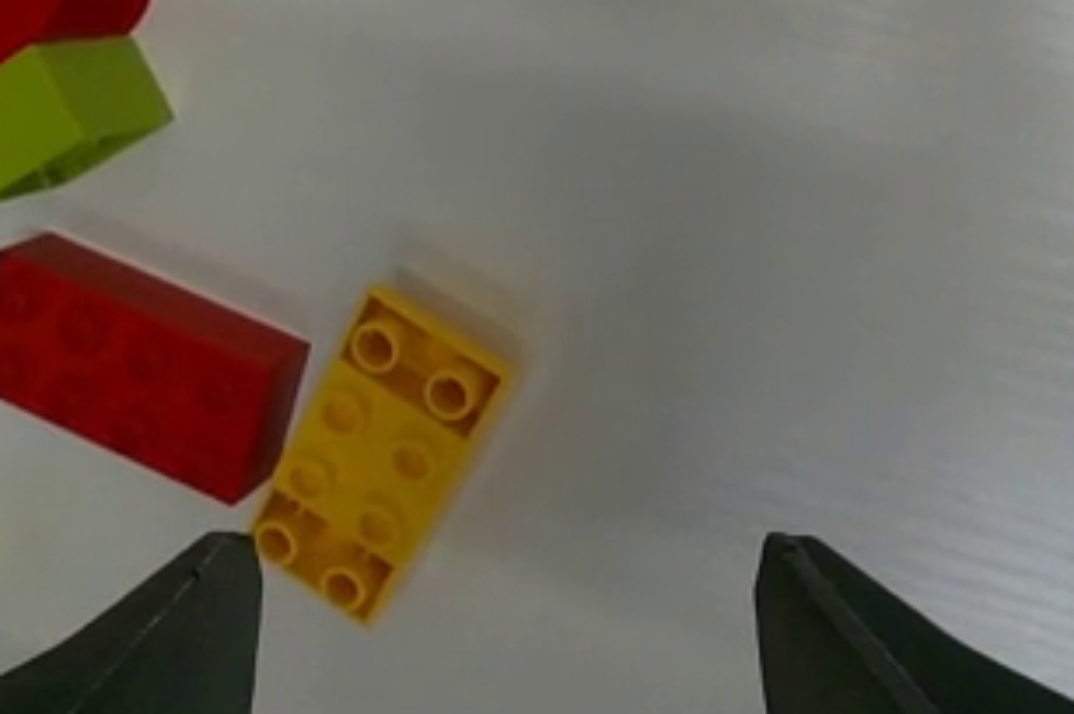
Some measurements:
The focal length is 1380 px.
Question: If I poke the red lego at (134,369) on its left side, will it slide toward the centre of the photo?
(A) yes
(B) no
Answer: A

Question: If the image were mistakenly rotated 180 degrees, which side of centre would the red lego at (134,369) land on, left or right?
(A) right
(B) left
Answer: A

